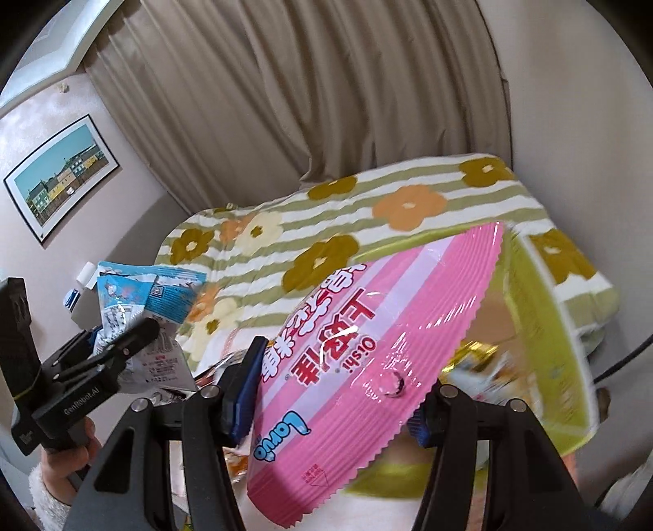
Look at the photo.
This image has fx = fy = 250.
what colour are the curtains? greyish brown
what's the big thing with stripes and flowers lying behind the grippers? it looks like bedding on a bed.
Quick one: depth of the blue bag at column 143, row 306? 5.5 inches
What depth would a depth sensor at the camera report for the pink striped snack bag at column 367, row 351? 2.9 inches
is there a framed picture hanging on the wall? yes, on the left
